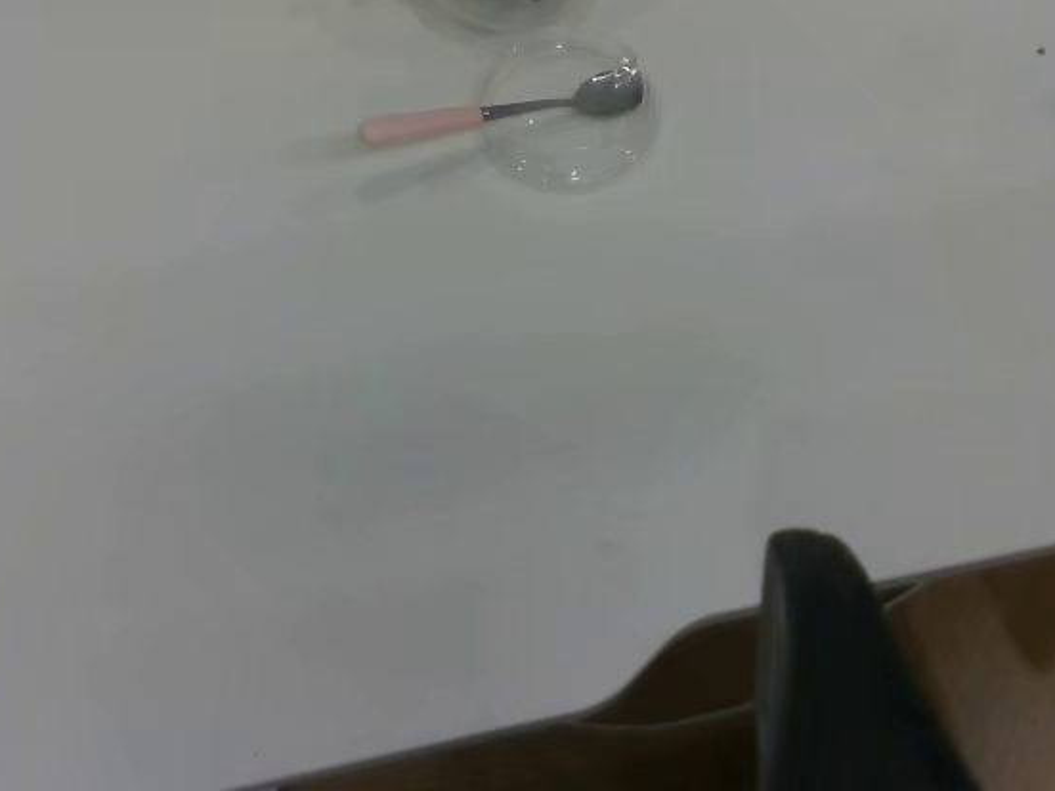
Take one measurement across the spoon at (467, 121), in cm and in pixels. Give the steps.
Real size ≈ 13.6 cm
Opposite edges: (365, 143), (644, 85)
Size in the image = √((644 - 365)² + (143 - 85)²) = 285 px
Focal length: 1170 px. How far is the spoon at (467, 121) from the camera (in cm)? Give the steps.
Distance = focal length × real size / size in the image = 1170 × 13.6 / 285 = 55.8 cm
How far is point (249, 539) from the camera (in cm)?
47.3
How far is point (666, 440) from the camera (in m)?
0.494
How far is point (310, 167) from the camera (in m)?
0.547
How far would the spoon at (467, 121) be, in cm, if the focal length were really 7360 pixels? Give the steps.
Distance = focal length × real size / size in the image = 7360 × 13.6 / 285 = 351.2 cm
